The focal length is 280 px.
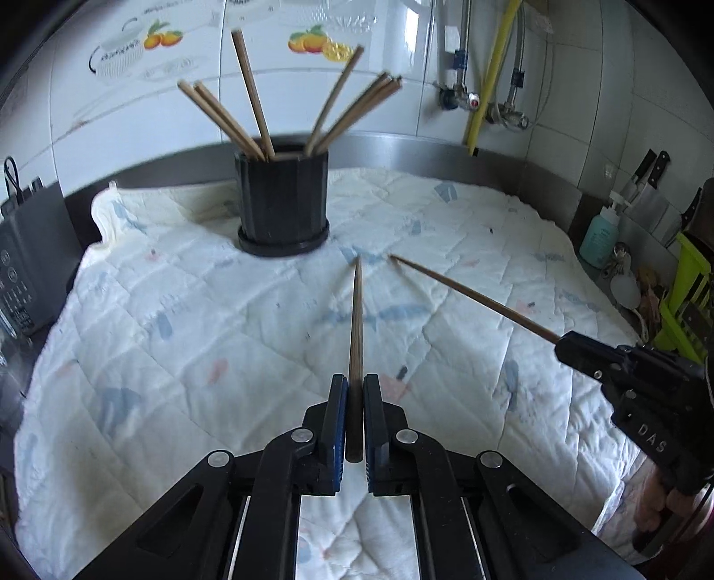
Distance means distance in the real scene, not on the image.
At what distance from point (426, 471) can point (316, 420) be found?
46 mm

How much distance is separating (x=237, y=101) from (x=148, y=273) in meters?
0.271

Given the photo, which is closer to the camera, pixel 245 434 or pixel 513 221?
pixel 245 434

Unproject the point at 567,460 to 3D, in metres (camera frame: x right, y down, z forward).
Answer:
(0.154, 0.110, 0.134)

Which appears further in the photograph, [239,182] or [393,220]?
[393,220]

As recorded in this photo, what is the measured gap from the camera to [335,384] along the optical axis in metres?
0.112

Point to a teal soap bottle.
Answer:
(599, 236)

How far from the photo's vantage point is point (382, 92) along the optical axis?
0.199 meters

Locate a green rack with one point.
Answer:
(687, 299)

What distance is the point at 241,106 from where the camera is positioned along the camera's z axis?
0.954 ft

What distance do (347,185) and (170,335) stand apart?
33.1 cm

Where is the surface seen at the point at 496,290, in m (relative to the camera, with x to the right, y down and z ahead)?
(0.152, -0.021, 0.273)

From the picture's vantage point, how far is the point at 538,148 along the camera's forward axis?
0.457 m

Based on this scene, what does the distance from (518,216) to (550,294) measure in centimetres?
23.2

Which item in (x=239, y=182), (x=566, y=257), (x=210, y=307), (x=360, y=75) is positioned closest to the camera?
(x=210, y=307)

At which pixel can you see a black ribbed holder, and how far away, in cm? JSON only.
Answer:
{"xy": [283, 200], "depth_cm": 25.0}

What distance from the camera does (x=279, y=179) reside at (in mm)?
233

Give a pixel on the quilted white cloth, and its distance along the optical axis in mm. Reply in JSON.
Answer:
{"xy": [223, 321], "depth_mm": 210}

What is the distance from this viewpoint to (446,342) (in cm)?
21.2

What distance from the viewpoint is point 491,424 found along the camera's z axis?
0.525ft

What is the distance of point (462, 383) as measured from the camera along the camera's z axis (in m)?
0.184
